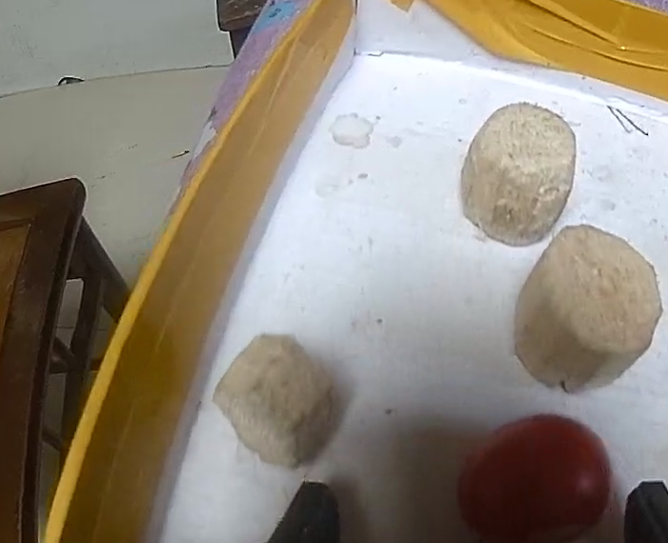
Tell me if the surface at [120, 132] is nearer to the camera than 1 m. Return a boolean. false
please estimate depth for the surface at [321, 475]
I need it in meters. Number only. 0.13
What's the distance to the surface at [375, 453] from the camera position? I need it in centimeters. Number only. 13
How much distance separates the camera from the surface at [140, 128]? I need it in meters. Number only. 1.40
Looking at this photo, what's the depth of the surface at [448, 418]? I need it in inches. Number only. 5
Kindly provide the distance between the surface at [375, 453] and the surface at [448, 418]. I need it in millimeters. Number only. 20
